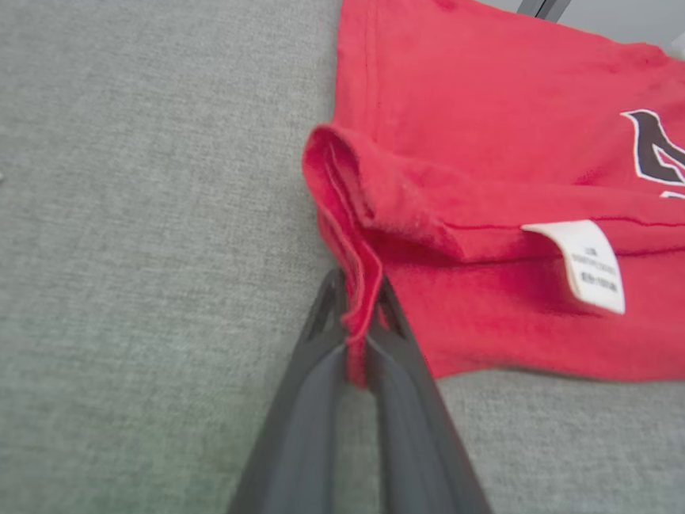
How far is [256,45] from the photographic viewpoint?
0.164 meters

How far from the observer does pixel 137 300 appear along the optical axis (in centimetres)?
10.0

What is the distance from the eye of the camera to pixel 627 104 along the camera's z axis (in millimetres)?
194

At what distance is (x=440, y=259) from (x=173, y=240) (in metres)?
0.077

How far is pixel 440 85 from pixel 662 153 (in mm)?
114

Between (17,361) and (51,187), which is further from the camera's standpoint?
(51,187)

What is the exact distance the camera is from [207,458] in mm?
85

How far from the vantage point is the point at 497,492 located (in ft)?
0.296

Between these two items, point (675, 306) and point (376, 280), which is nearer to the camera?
point (376, 280)

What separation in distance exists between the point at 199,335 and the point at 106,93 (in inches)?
3.78

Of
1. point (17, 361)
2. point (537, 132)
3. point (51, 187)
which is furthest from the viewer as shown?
point (537, 132)

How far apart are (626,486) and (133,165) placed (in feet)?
0.547

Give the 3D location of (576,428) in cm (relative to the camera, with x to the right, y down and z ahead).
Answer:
(6.3, 4.7, 10.0)

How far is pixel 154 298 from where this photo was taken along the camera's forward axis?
0.101 meters

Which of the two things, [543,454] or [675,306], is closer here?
[543,454]

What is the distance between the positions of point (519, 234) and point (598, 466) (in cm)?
6.7

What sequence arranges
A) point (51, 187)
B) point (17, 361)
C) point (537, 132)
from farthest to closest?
1. point (537, 132)
2. point (51, 187)
3. point (17, 361)

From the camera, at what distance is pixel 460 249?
113 mm

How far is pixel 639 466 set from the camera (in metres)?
0.098

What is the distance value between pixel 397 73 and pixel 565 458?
0.157m

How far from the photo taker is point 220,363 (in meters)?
0.095

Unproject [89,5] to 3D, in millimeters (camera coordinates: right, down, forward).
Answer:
(-107, -106, 163)

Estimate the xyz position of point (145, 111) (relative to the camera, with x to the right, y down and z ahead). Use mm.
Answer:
(-67, -49, 133)
